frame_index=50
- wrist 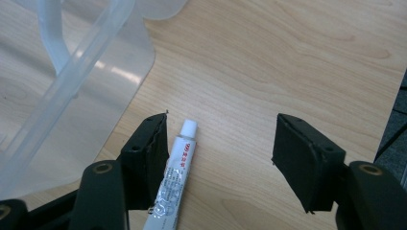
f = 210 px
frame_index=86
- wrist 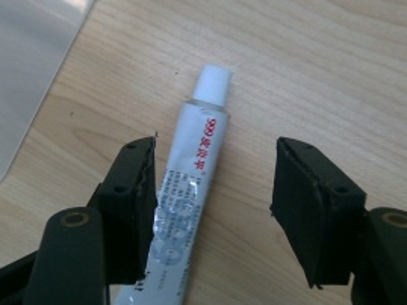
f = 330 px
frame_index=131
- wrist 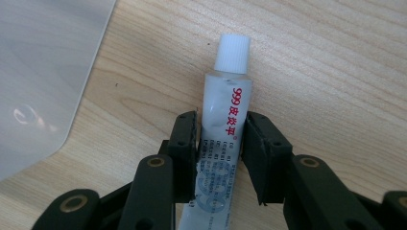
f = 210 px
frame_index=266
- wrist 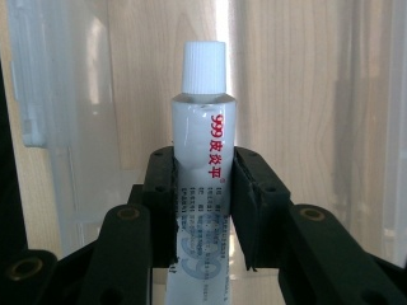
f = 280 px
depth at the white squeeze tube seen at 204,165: 94 mm
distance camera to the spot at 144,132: 199 mm
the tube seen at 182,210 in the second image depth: 143 mm
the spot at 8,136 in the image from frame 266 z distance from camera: 209 mm
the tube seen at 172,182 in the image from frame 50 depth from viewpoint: 190 mm
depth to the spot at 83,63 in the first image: 125 mm
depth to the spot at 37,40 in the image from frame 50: 233 mm
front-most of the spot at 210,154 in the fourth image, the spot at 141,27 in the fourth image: the spot at 210,154 in the fourth image
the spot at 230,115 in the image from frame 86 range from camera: 156 mm
